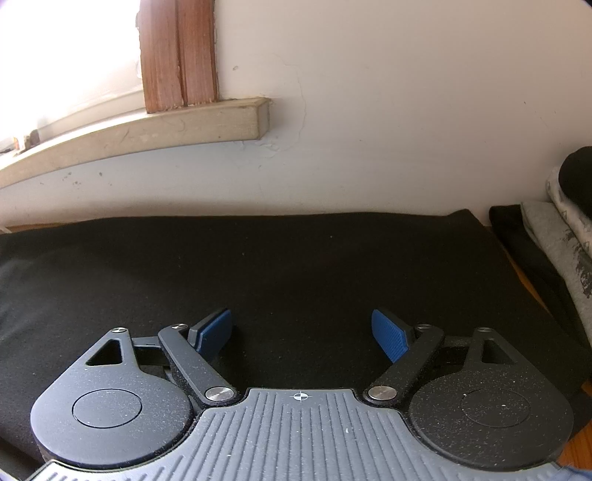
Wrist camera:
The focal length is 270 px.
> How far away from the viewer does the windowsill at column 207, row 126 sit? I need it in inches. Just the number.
7.0
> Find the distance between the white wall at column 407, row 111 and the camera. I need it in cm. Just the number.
19.8
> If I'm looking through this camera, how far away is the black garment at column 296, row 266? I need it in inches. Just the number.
7.6
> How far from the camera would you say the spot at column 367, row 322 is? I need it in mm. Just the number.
156
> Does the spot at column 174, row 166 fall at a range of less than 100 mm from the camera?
No
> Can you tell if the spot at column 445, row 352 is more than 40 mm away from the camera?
Yes
